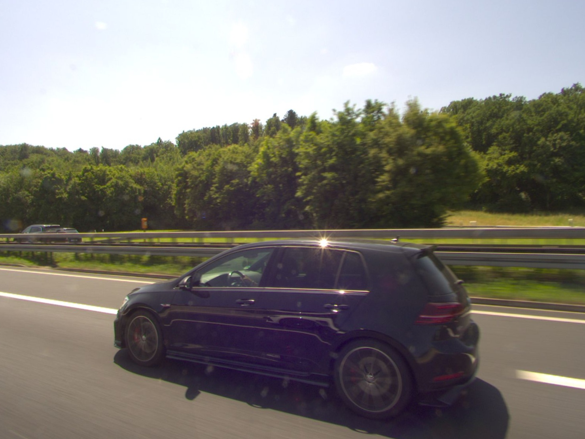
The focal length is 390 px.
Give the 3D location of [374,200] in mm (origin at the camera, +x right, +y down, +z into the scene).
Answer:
(6538, -1473, 31618)

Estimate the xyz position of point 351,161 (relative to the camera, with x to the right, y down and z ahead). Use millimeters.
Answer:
(5504, -5230, 37266)

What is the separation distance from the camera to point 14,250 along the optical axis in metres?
21.1

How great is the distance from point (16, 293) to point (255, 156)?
140ft

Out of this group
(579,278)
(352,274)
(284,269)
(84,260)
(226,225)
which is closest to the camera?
(352,274)

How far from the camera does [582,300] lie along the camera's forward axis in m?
8.29

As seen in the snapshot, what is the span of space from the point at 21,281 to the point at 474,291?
1376 cm

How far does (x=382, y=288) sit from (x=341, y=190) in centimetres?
3185

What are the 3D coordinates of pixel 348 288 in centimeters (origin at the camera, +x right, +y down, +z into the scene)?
(48, 57, 334)

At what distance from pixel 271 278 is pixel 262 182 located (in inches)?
1733

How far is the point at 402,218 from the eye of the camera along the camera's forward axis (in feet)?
108

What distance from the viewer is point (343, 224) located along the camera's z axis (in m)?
38.3

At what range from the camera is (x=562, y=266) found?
8.81 metres

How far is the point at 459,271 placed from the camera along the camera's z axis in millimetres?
3003

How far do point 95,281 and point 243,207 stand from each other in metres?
37.7

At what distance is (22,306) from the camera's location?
7.77m

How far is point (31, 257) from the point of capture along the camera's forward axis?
773 inches

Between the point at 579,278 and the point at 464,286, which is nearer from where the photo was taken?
the point at 464,286

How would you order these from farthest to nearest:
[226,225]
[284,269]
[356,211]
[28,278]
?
[226,225]
[356,211]
[28,278]
[284,269]

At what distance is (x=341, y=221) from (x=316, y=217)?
4.39 metres

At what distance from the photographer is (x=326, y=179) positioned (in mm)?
35654

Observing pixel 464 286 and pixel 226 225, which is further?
pixel 226 225

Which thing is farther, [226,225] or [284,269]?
[226,225]
